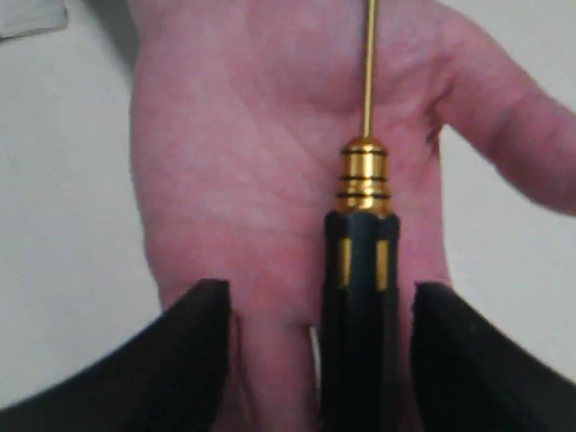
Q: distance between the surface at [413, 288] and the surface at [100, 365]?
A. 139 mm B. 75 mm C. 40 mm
B.
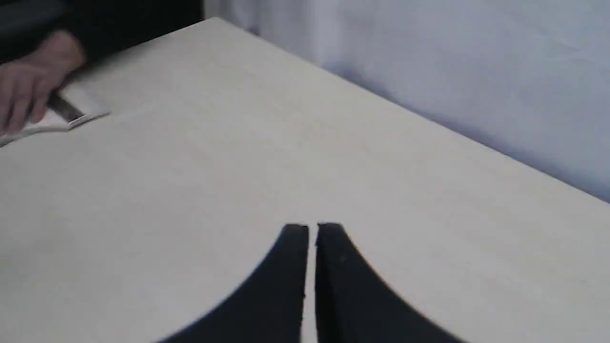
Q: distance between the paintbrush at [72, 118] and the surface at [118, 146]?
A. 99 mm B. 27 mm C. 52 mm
A.
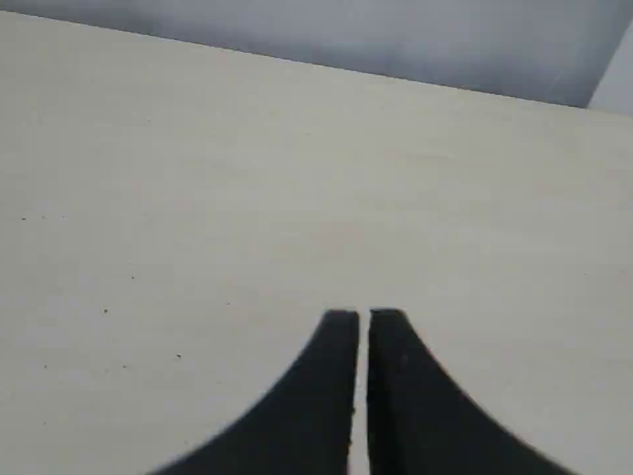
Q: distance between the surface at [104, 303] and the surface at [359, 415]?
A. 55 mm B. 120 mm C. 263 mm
C.
